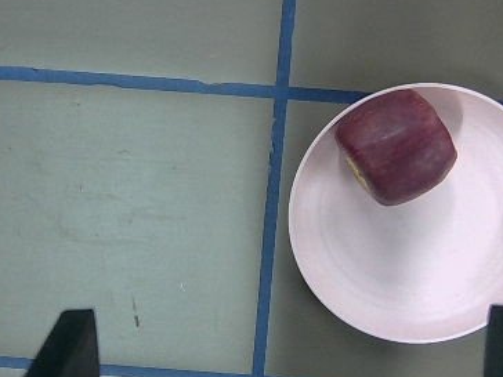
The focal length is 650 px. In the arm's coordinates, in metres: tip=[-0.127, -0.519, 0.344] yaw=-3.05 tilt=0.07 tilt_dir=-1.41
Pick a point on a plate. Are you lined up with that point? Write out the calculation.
Plate: pixel (412, 272)
Going straight down, the gripper lands at: (270, 155)
Error right in the picture ≈ 0.110 m
Error up in the picture ≈ -0.093 m
Picture right, in the arm's axes = (cos(yaw), sin(yaw)) = (cos(-3.05), sin(-3.05)) = (-0.996, -0.091)
Picture up, in the arm's axes = (-sin(yaw), cos(yaw)) = (0.091, -0.996)
Move = error right · picture right + error up · picture up = 0.110 · (-0.996, -0.091) + (-0.093) · (0.091, -0.996) = (-0.118, 0.083) m
New position = tip + move = (-0.127, -0.519) + (-0.118, 0.083) = (-0.245, -0.436) m
Length of the move = √((-0.118)² + 0.083²) = 0.144 m
Lined up (within 0.02 m)? 0.144 ≥ 0.02, so no
